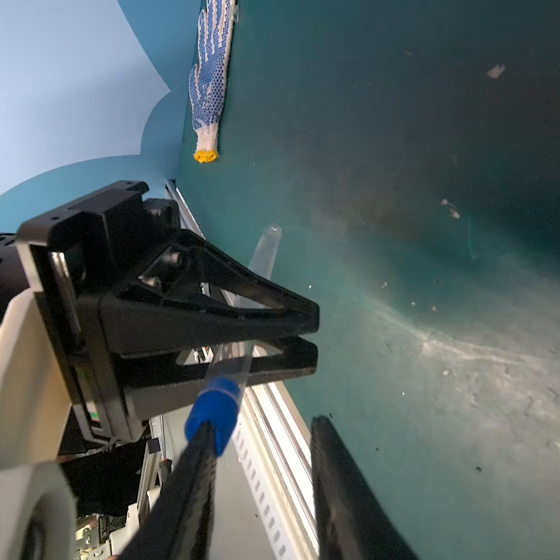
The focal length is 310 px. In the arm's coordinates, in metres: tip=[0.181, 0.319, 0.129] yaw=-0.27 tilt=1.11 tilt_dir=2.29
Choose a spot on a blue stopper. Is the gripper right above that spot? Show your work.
Blue stopper: pixel (215, 413)
Going straight down, the gripper lands at: (258, 440)
Offset right in the image ≈ -0.008 m
Offset up in the image ≈ 0.007 m
Image right, in the arm's axes = (cos(yaw), sin(yaw)) = (cos(-0.27), sin(-0.27)) = (0.964, -0.267)
Image up, in the arm's axes = (-sin(yaw), cos(yaw)) = (0.267, 0.964)
Move = offset right × image right + offset up × image up = -0.008 × (0.964, -0.267) + 0.007 × (0.267, 0.964) = (-0.006, 0.009) m
Target = tip + move = (0.181, 0.319) + (-0.006, 0.009) = (0.175, 0.328) m
Length of the move = √((-0.006)² + 0.009²) = 0.011 m
Lined up (within 0.02 m)? 0.011 < 0.02, so yes
